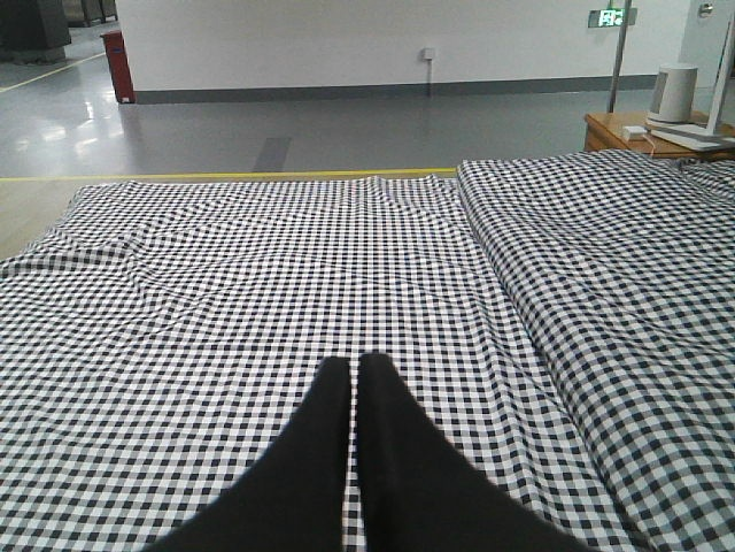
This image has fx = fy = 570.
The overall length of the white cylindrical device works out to 18.3 cm.
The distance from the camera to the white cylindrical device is 183.2 cm.
